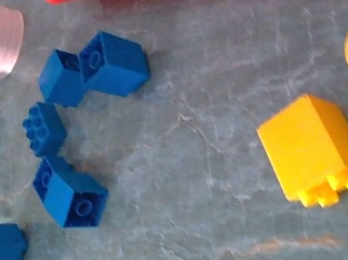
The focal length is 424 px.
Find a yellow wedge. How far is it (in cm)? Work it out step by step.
Pixel: (315, 147)
Edges: (288, 106), (338, 199)
Span in the image = √((338 − 288)² + (199 − 106)²) = 106 px
Real span ≈ 5.1 cm
Depth = focal length × real span / span in the image = 424 × 5.1 / 106 = 20.4 cm
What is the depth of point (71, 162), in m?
0.386
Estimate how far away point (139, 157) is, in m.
0.319
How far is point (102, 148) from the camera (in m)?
0.356
